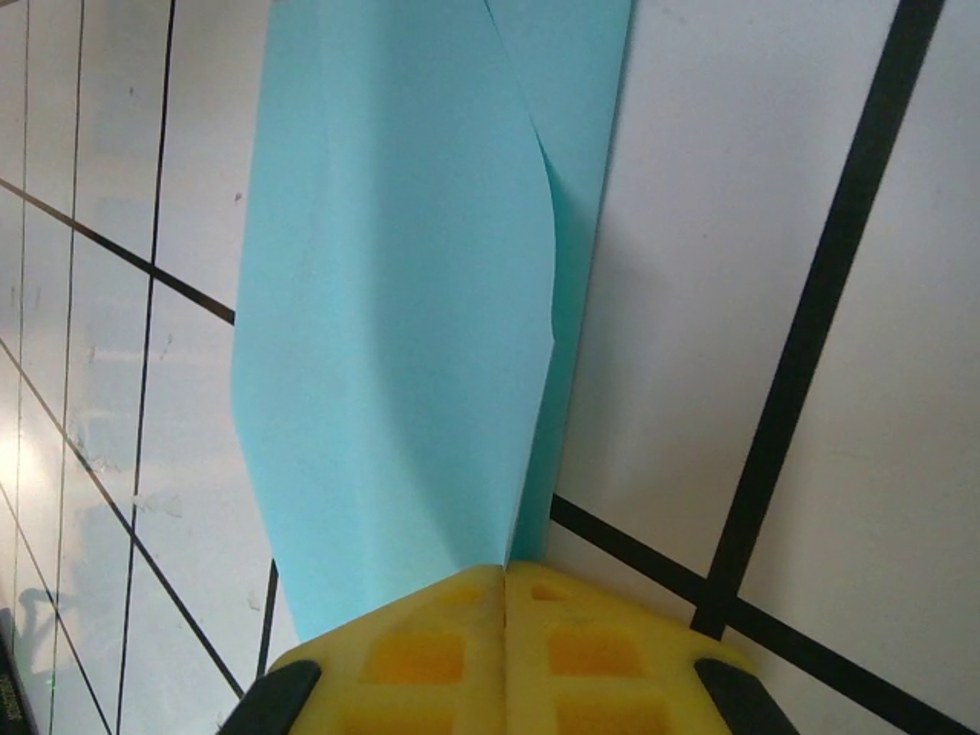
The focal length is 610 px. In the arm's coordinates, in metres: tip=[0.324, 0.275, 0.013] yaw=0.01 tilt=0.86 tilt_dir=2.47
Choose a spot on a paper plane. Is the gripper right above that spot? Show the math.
Paper plane: pixel (400, 307)
Spot straight below the gripper: (519, 590)
Gap right in the picture ≈ -0.018 m
Gap up in the picture ≈ 0.047 m
Picture right, in the arm's axes = (cos(yaw), sin(yaw)) = (cos(0.01), sin(0.01)) = (1.000, 0.010)
Picture up, in the arm's axes = (-sin(yaw), cos(yaw)) = (-0.010, 1.000)
Move = gap right × picture right + gap up × picture up = -0.018 × (1.000, 0.010) + 0.047 × (-0.010, 1.000) = (-0.018, 0.047) m
New position = tip + move = (0.324, 0.275) + (-0.018, 0.047) = (0.306, 0.322) m
Length of the move = √((-0.018)² + 0.047²) = 0.050 m
Lined up (within 0.02 m)? 0.050 ≥ 0.02, so no
